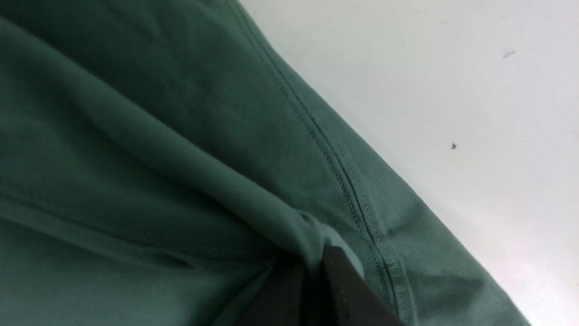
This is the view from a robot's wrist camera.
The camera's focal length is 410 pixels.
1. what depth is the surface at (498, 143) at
7.8 in
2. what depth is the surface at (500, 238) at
7.9 in
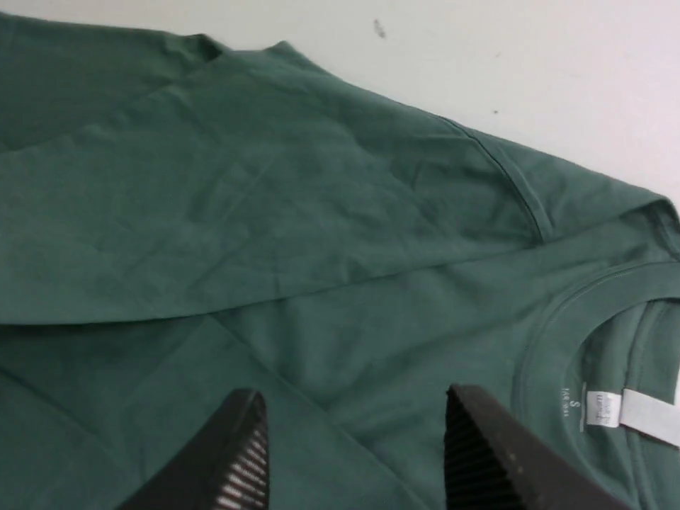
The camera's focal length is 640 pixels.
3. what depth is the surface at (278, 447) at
14.9 in
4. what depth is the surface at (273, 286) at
16.5 in
